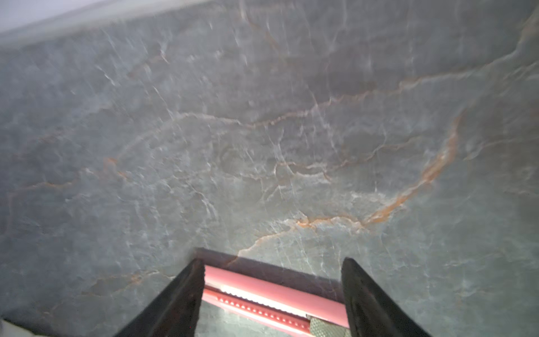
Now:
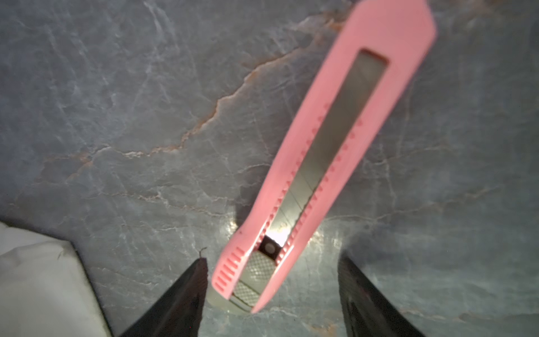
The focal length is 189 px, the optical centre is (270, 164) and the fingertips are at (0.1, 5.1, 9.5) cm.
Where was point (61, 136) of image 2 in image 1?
[120, 262]
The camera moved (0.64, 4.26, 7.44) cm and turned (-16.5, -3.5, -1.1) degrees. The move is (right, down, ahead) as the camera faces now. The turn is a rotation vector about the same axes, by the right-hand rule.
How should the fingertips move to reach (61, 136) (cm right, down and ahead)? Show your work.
In image 1: (120, 262)
Lens distortion: small
With the camera's turn undone = (120, 262) rotated by (16.5, 3.5, 1.1) degrees = (149, 196)
Disparity in x = 149 - 61 = 88 px
Pixels from centre = 149 - 270 = -121 px
Depth = (focal length * move right - pixels from centre * move ahead) / disparity = (189 * 0.64 - (-121) * 7.44) / 88 = (120.96 - (-900.24)) / 88 = 1021.2 / 88 = 11.6 cm
Right of the camera = (x - centre x) * depth / focal length = (61 - 270) * 11.6 / 189 = -12.8 cm
Down from the camera = (y - centre y) * depth / focal length = (136 - 164) * 11.6 / 189 = -1.7 cm
From the fingertips = (right, down, depth) - fingertips = (-12.8, -1.7, 11.6) - (0.1, 5.1, 9.5) = (-12.9, -6.8, 2.1) cm
Between the fingers? no
